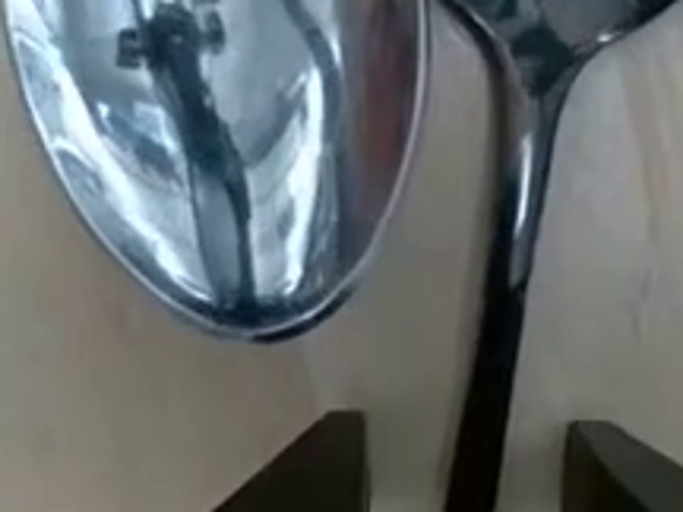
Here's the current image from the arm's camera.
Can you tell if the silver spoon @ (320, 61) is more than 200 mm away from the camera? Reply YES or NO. NO
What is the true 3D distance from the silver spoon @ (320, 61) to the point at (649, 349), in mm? 48 mm
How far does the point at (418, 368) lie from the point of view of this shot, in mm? 108 mm
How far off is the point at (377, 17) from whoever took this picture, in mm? 89 mm
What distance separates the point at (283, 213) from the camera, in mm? 89 mm
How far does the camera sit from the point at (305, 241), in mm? 90 mm
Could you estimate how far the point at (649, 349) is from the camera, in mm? 108 mm
